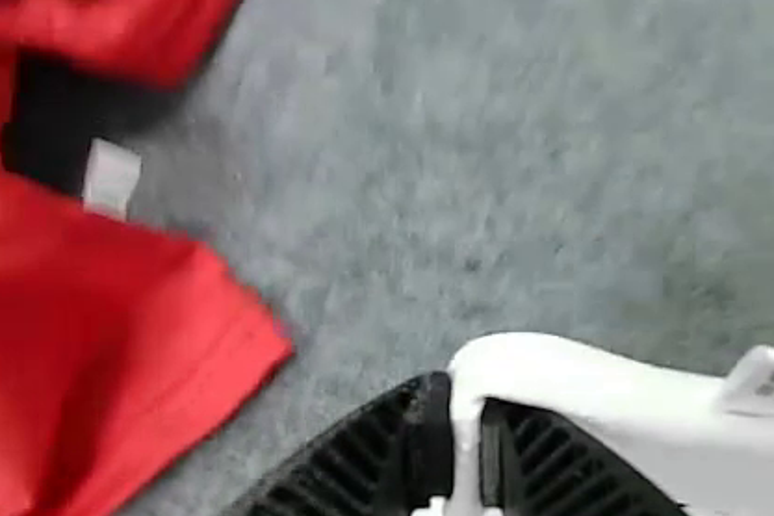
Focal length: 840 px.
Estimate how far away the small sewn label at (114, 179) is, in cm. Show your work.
Actual size ~ 1.6 cm
Edges: (85, 171), (135, 186)
Apparent size = sqrt((135 - 85)**2 + (186 - 171)**2) = 52 px
Distance = focal length * actual size / apparent size = 840 * 1.6 / 52 = 25.8 cm
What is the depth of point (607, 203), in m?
0.256
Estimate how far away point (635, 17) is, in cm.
26.3
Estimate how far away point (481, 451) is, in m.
0.124
